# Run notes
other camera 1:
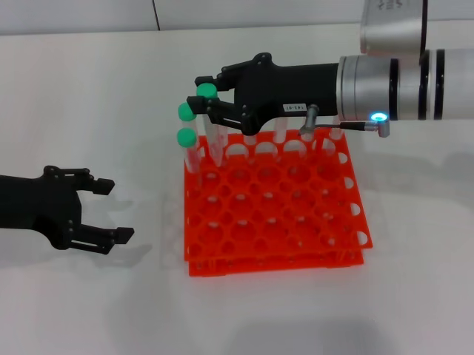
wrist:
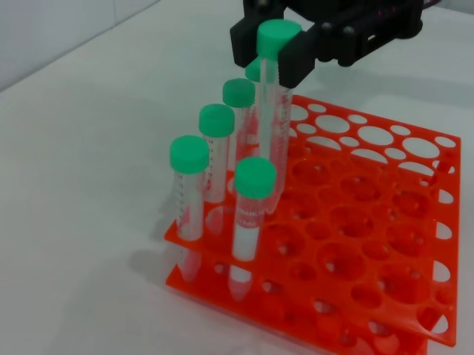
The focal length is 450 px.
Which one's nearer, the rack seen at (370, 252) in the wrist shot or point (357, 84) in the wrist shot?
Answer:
the rack seen at (370, 252) in the wrist shot
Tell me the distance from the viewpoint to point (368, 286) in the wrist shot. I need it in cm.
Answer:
25.5cm
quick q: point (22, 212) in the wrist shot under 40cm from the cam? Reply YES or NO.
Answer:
YES
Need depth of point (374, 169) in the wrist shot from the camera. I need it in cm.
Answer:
34.5cm
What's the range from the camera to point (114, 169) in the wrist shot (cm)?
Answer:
39.4cm
